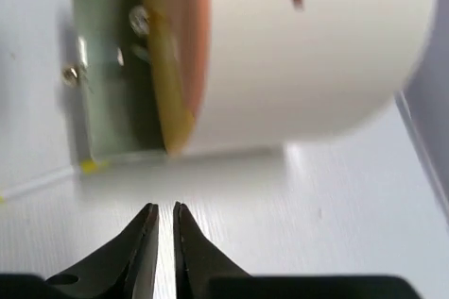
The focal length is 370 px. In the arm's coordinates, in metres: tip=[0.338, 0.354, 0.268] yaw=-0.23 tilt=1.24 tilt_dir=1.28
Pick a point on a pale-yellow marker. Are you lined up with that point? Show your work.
Pale-yellow marker: at (25, 189)
Where the gripper would land if lowered vertically: (134, 268)
Gap right in the image ≈ -0.119 m
Gap up in the image ≈ 0.078 m
Image right, in the arm's axes = (cos(yaw), sin(yaw)) = (cos(-0.23), sin(-0.23)) = (0.974, -0.228)
Image up, in the arm's axes = (-sin(yaw), cos(yaw)) = (0.228, 0.974)
Move = gap right · image right + gap up · image up = -0.119 · (0.974, -0.228) + 0.078 · (0.228, 0.974) = (-0.098, 0.103) m
New position = tip + move = (0.338, 0.354) + (-0.098, 0.103) = (0.240, 0.457) m
Length of the move = √((-0.098)² + 0.103²) = 0.142 m
Lined up (within 0.02 m)? 0.142 ≥ 0.02, so no
